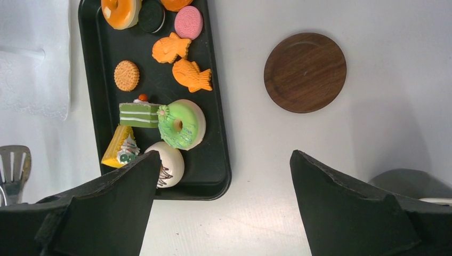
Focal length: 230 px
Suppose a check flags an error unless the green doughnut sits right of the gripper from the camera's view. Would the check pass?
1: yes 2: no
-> 2
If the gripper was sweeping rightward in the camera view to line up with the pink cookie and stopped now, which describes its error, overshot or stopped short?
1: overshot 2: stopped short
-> 1
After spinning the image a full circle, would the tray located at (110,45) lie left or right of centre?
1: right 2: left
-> 2
